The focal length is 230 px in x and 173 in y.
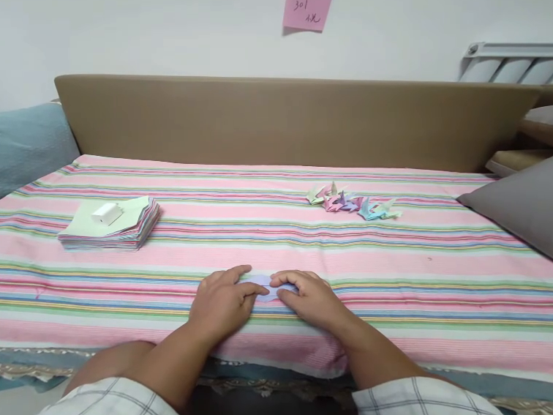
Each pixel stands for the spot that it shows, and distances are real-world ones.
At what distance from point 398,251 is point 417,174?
0.55 m

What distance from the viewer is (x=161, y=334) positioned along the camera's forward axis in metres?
0.33

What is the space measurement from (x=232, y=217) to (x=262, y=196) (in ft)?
0.47

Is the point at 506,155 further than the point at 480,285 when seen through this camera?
Yes

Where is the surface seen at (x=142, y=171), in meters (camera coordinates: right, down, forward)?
(-0.425, -0.151, 0.682)

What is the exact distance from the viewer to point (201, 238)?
1.555ft

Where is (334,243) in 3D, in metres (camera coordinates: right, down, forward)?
(0.116, 0.097, 0.508)

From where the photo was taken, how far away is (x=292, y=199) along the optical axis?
0.66 m

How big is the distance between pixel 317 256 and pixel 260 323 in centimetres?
18.0

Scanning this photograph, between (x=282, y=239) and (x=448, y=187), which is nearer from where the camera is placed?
(x=282, y=239)

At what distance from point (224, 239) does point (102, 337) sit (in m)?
0.26

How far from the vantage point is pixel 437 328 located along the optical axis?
37.4 centimetres

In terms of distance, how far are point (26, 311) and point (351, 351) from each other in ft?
1.46

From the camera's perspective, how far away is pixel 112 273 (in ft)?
1.23

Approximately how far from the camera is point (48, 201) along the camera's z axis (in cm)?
52.9

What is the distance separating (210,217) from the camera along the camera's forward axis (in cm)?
53.8

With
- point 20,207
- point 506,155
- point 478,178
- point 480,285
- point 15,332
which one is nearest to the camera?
point 15,332

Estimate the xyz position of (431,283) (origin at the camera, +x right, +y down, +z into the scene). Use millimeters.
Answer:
(252, 165, 438)

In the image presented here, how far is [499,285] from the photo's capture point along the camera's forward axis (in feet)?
1.49

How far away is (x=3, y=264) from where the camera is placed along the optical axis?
1.191 feet

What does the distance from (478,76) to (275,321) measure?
1192mm

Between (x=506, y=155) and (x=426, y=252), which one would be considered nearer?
(x=426, y=252)

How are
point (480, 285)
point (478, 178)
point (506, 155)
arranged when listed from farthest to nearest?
point (478, 178)
point (506, 155)
point (480, 285)
